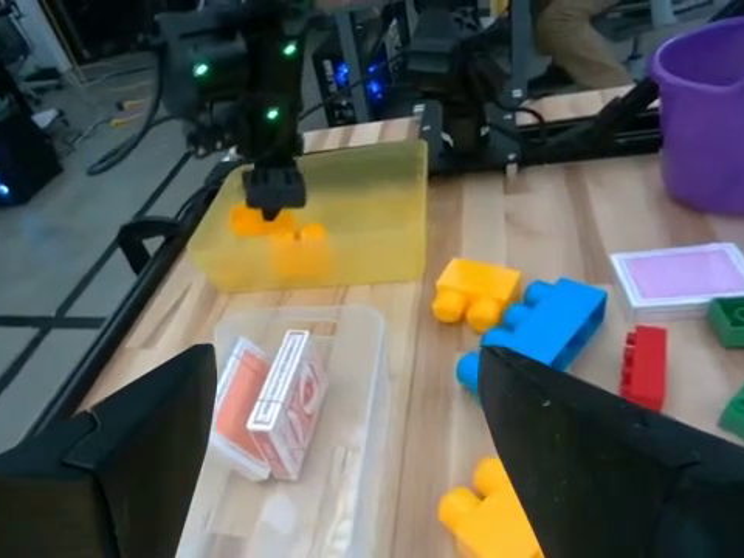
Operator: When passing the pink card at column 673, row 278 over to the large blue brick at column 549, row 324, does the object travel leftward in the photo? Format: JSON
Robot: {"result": "yes"}
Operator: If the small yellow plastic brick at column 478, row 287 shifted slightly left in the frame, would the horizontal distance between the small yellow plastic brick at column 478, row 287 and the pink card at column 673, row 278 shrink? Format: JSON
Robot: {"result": "no"}
